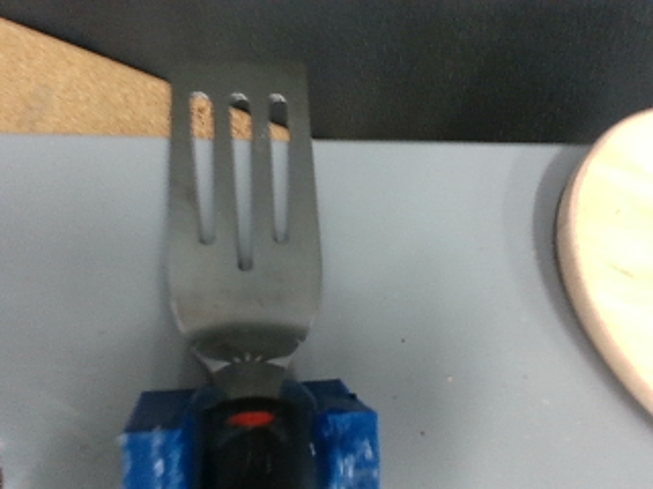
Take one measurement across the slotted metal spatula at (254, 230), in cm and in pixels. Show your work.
Real size: about 4.1 cm
Opposite edges: (170, 230), (317, 230)
Size in pixels = 317 - 170 = 147 px
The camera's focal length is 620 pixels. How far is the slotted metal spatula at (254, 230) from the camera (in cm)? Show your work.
Depth = focal length * real size / size in pixels = 620 * 4.1 / 147 = 17.3 cm
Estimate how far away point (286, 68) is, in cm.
19.5
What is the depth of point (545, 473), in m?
0.173
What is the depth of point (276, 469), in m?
0.125
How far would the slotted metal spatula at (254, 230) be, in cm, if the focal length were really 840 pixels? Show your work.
Depth = focal length * real size / size in pixels = 840 * 4.1 / 147 = 23.4 cm
